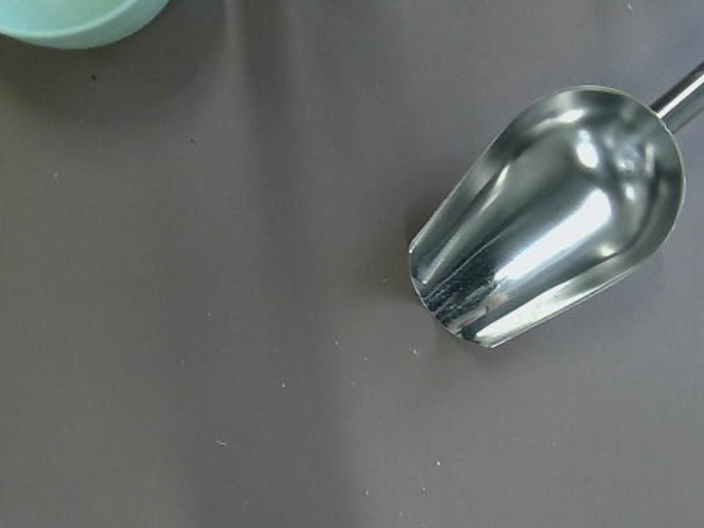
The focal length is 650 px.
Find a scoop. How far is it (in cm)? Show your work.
Location: (574, 194)
Edge pixels: (567, 91), (681, 205)
Size in pixels = √((681 - 567)² + (205 - 91)²) = 161 px
True size ≈ 7.9 cm
Depth = focal length · true size / size in pixels = 650 · 7.9 / 161 = 31.9 cm
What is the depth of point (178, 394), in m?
0.357
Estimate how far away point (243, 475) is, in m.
0.357
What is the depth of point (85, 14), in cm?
35.0
